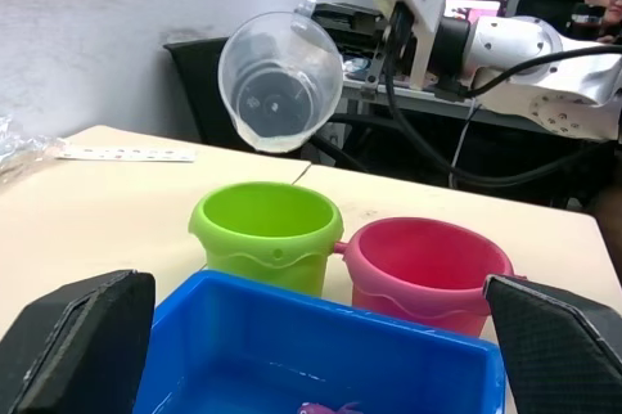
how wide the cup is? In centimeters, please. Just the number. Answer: 9.7
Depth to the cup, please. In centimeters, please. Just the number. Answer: 37.6
